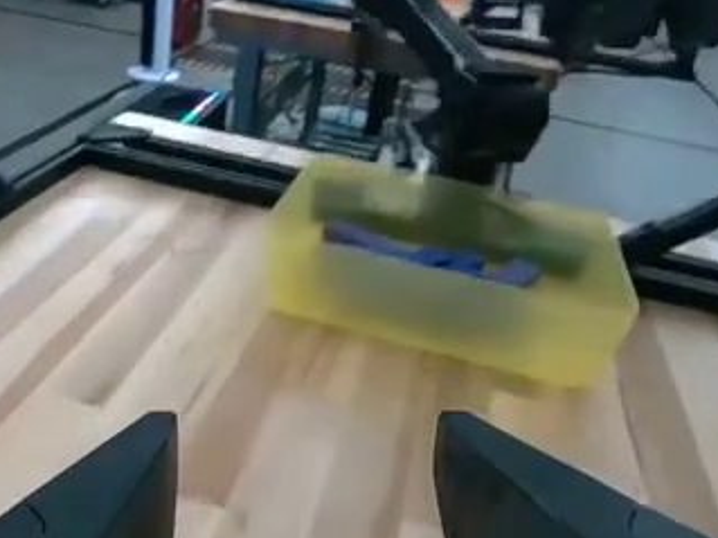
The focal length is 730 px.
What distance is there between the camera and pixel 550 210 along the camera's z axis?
0.641 m

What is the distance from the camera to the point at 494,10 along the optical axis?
1.574 ft

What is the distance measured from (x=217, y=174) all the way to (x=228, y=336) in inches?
10.19

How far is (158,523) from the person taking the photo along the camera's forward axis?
0.275 ft

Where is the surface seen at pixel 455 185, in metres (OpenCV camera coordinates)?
(0.079, -0.070, 0.650)

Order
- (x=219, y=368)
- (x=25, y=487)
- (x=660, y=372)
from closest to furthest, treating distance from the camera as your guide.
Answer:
1. (x=25, y=487)
2. (x=219, y=368)
3. (x=660, y=372)

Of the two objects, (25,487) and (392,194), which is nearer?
(25,487)

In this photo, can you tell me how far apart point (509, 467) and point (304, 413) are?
14.39 inches

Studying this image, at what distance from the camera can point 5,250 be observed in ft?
1.780

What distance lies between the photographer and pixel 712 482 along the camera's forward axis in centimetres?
46.7

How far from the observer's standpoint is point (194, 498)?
0.363 metres

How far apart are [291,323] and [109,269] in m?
0.151

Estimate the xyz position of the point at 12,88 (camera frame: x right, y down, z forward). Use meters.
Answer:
(-1.784, -0.933, 3.595)

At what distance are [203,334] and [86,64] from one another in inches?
164.02

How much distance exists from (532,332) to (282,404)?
17.7cm

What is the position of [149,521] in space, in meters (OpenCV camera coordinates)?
(-0.024, 0.029, 0.080)

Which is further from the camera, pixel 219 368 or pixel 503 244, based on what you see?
pixel 503 244

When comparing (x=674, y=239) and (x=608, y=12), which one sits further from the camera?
(x=674, y=239)

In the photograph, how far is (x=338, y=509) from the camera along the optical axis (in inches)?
14.93

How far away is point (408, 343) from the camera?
20.81 inches

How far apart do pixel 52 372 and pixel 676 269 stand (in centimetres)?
56.0

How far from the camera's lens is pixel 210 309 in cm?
52.6

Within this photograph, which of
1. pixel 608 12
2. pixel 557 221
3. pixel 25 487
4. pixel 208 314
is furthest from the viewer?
pixel 557 221
